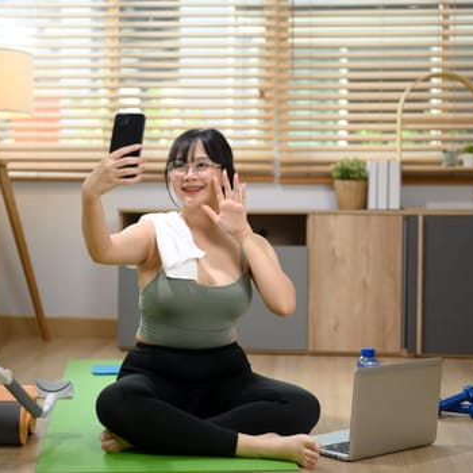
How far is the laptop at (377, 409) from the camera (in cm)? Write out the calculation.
Opposite edges: (315, 437), (439, 412)
Real span ~ 32.9 cm
Span in the image = sqrt((439 - 315)**2 + (437 - 412)**2) = 126 px
Focal length ~ 1010 px
Depth = focal length * real span / span in the image = 1010 * 32.9 / 126 = 263.7 cm
